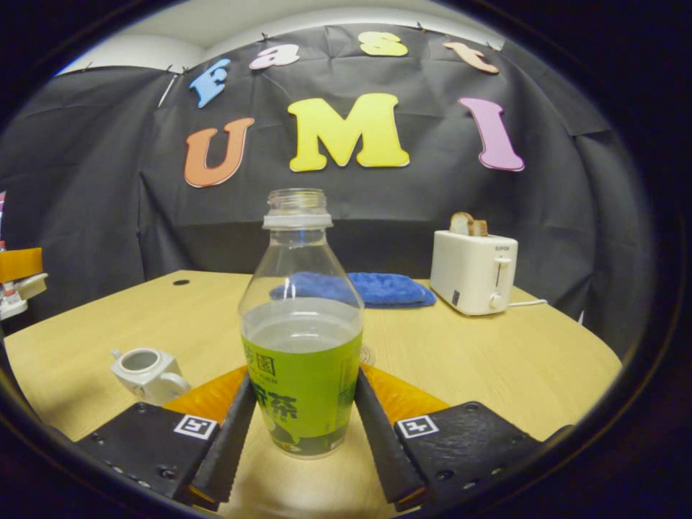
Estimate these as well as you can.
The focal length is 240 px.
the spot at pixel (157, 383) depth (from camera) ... 12.1 cm
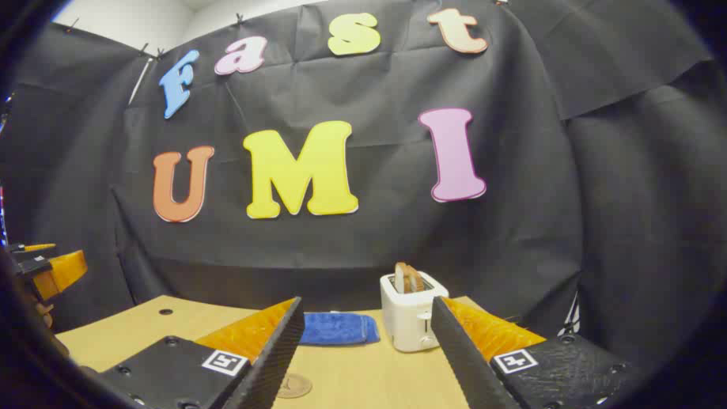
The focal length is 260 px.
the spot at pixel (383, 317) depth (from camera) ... 66.1 cm
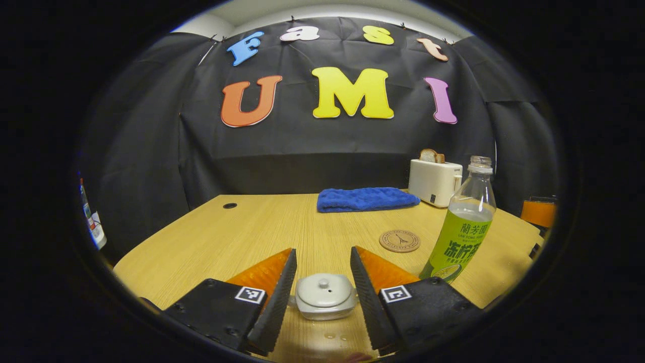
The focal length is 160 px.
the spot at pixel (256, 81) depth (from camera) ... 54.7 cm
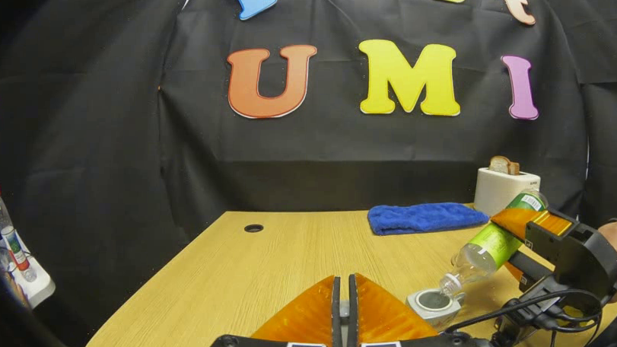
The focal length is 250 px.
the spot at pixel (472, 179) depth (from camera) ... 66.6 cm
